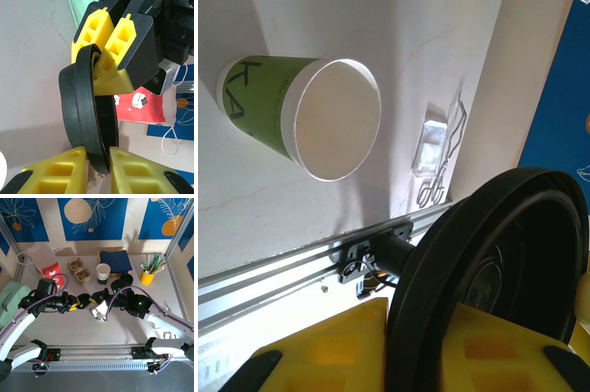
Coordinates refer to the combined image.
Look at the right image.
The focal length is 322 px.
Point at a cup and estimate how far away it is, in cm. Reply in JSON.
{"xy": [267, 99], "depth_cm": 21.0}
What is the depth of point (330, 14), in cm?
31.7
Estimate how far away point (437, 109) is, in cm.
58.1
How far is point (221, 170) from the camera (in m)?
0.279
